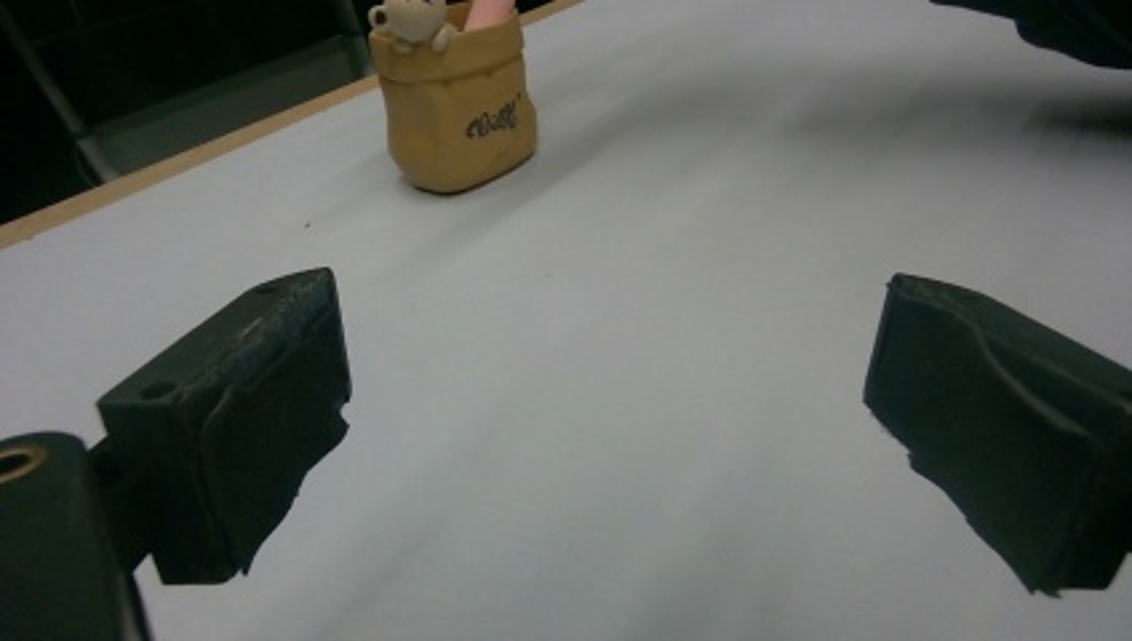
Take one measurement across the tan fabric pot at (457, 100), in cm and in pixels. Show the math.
Physical span: about 6.7 cm
Edges: (447, 48), (470, 185)
Span in the image = sqrt((470 - 447)^2 + (185 - 48)^2) = 139 px
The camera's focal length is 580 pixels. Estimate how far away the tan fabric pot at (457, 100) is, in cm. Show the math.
Depth = focal length * physical span / span in the image = 580 * 6.7 / 139 = 28.0 cm
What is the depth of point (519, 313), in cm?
23.5
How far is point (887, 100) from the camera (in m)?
0.353
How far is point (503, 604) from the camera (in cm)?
14.7
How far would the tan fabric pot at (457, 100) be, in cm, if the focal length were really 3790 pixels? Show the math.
Depth = focal length * physical span / span in the image = 3790 * 6.7 / 139 = 182.7 cm
